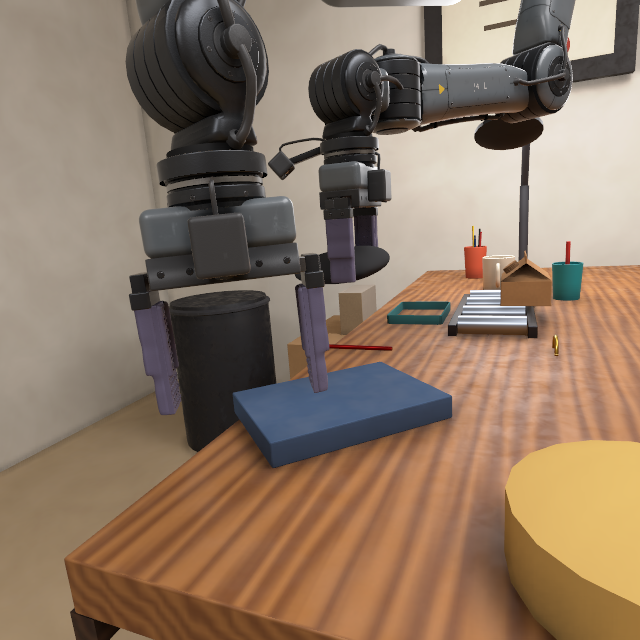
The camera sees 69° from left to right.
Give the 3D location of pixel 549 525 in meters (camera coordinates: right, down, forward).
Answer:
(0.133, 0.119, 0.268)

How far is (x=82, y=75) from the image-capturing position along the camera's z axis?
8.071 ft

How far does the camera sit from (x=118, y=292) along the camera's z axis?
2.706 metres

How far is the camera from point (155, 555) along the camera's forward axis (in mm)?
347

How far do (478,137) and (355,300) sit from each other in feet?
2.616

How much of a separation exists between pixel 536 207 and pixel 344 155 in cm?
194.7

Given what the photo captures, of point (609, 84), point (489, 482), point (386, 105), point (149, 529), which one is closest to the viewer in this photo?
point (149, 529)

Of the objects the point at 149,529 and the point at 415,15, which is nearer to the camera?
the point at 149,529

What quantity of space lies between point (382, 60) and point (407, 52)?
1.969 meters

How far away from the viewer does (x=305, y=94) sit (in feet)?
8.067

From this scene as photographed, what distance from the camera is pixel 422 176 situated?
2333 millimetres

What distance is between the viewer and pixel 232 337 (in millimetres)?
1995

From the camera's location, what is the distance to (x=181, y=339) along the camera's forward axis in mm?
2029

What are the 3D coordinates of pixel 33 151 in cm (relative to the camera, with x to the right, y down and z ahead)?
(-136.5, -80.3, 221.4)

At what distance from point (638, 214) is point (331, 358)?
1.920 meters

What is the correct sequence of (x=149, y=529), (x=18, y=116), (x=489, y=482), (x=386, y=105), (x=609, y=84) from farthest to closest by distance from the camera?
(x=18, y=116), (x=609, y=84), (x=386, y=105), (x=489, y=482), (x=149, y=529)

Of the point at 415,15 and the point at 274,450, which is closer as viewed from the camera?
the point at 274,450

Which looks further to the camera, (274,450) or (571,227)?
(571,227)

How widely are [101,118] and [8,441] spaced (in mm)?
1747

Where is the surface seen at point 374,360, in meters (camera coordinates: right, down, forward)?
(0.091, 0.067, 0.773)

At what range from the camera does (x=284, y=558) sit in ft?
1.097

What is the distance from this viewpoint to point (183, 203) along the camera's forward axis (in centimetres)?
28.2

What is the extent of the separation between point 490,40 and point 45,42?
210.3cm
